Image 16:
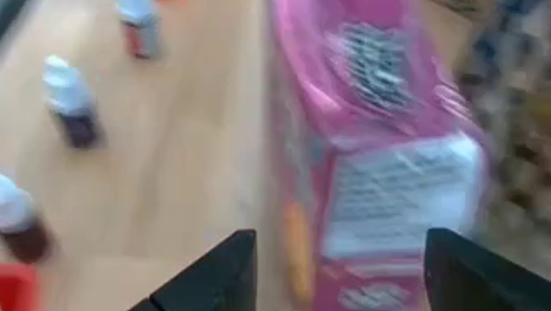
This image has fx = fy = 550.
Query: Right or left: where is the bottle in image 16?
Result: left
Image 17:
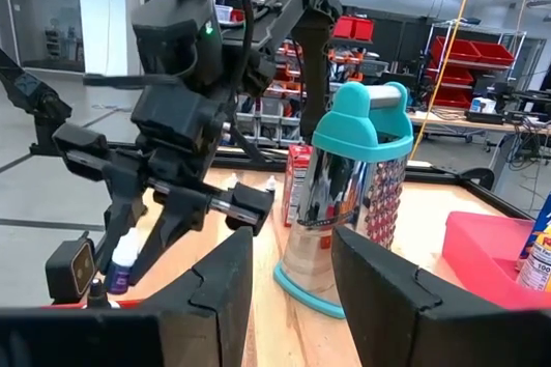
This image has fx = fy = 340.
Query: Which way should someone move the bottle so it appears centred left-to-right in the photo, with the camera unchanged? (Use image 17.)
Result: right
